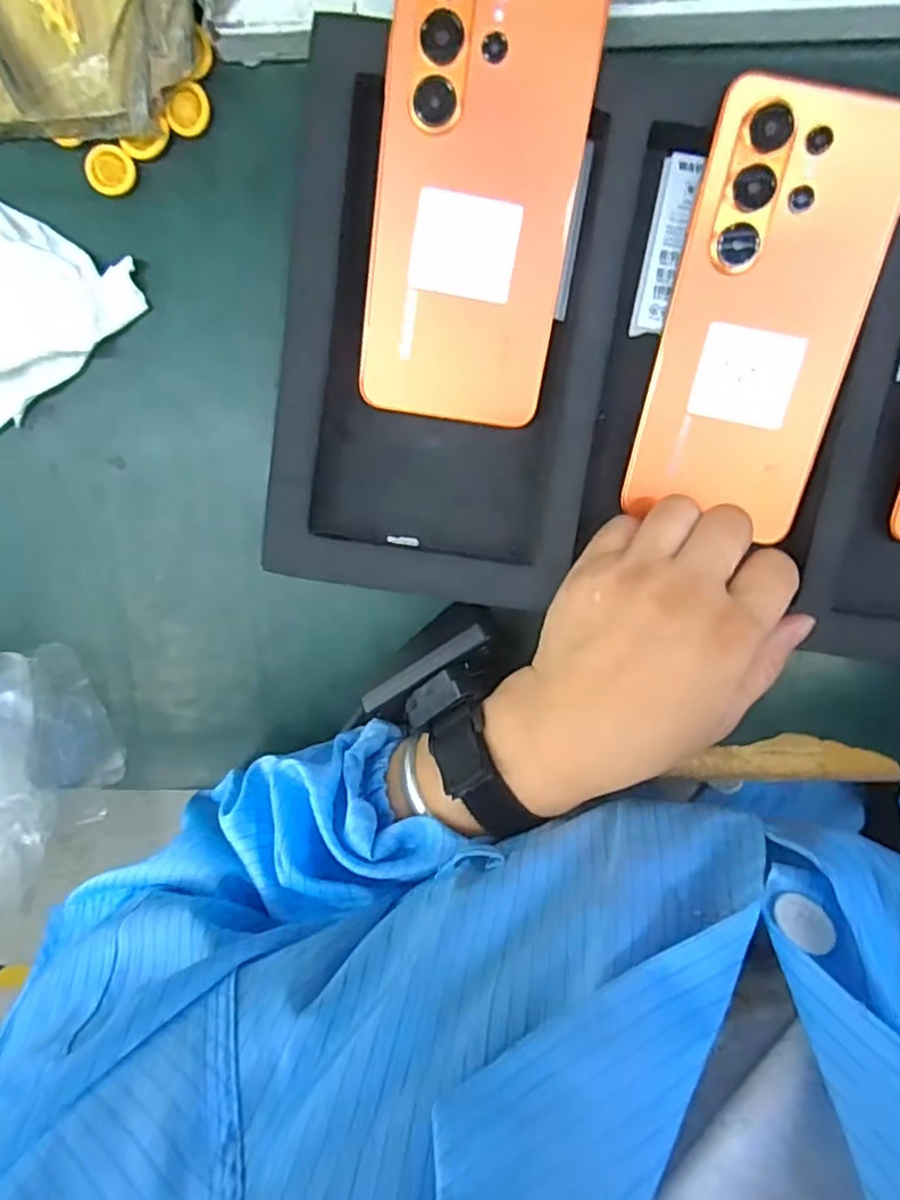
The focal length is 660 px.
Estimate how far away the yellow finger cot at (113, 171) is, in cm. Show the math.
Edges: (110, 143), (110, 198)
Actual span ≈ 2.4 cm
Apparent span = 198 − 143 = 55 px
Depth = focal length × actual span ÷ apparent span = 660 × 2.4 ÷ 55 = 28.8 cm
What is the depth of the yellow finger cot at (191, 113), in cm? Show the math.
Edges: (188, 80), (188, 139)
Actual span ≈ 2.5 cm
Apparent span = 139 − 80 = 59 px
Depth = focal length × actual span ÷ apparent span = 660 × 2.5 ÷ 59 = 28.0 cm
